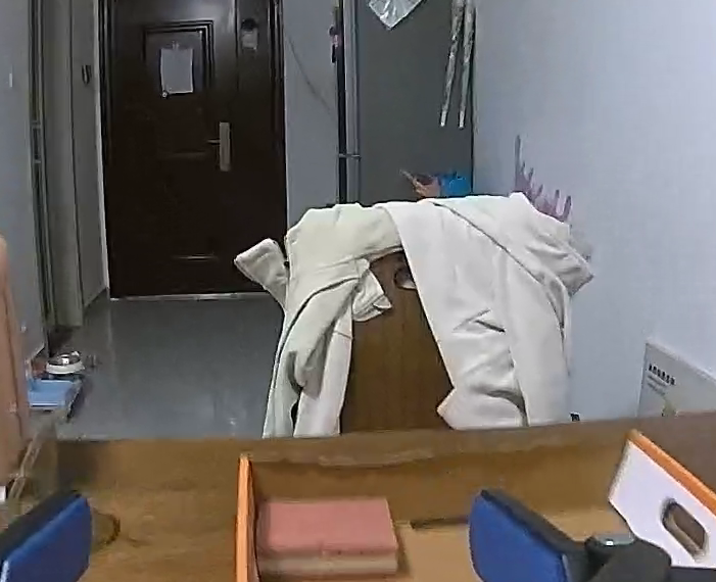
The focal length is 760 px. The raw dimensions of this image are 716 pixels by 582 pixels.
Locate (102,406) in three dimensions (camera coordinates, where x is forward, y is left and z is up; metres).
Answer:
(2.880, 1.004, -0.457)

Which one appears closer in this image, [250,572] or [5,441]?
[250,572]

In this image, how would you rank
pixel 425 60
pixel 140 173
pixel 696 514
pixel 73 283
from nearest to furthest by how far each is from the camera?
pixel 696 514 → pixel 425 60 → pixel 73 283 → pixel 140 173

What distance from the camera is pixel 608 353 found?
1936mm

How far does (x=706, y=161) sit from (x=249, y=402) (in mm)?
2037

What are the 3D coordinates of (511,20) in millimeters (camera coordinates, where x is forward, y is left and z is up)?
(2571, -557, 958)

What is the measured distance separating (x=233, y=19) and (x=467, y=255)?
3.769 meters

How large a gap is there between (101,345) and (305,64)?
216.9 cm

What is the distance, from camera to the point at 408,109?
10.233 feet

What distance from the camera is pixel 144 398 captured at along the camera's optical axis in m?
2.993

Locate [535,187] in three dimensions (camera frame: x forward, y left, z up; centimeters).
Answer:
(246.5, -58.9, 34.2)

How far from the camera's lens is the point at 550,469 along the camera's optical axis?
596 mm

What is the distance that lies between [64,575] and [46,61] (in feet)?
13.531

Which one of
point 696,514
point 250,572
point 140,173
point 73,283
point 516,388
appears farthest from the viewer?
point 140,173

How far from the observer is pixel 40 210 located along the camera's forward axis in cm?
363.5

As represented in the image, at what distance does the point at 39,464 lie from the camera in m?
0.518

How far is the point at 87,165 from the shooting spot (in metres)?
4.380

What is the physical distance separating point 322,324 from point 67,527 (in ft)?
3.684

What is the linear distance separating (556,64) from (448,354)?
131.0 cm

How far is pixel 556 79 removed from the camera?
2229 millimetres

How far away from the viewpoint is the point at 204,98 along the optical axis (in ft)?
15.184

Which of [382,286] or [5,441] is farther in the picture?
[382,286]
